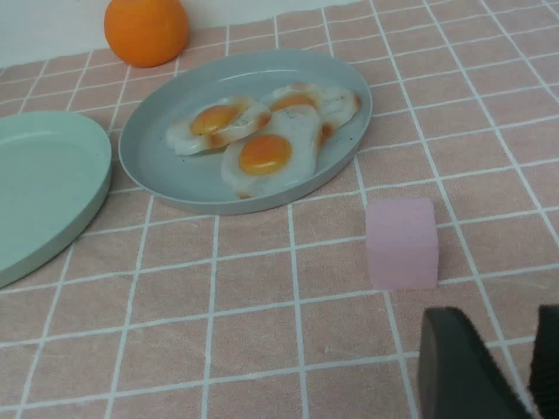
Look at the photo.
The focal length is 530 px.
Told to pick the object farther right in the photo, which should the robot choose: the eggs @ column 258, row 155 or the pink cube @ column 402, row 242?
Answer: the pink cube
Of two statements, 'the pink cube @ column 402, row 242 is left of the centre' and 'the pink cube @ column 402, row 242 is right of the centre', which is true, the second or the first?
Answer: the second
